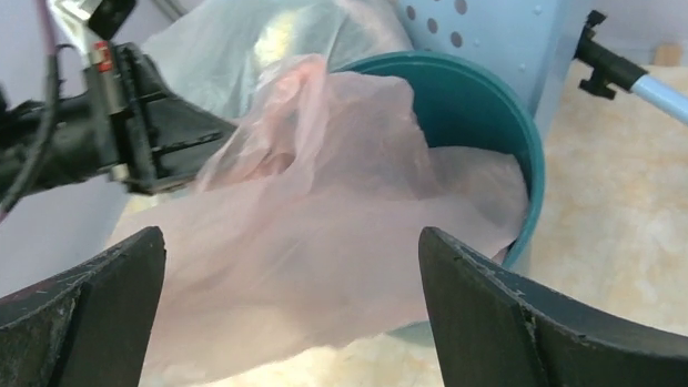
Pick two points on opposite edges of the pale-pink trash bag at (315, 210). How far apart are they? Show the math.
Actual span ≈ 16.3 cm
Endpoints: (276, 64), (351, 340)
Span in pixels = √((351 − 276)² + (340 − 64)²) = 286 px
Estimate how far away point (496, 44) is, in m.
0.515
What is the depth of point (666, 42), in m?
0.606
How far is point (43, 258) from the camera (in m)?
0.859
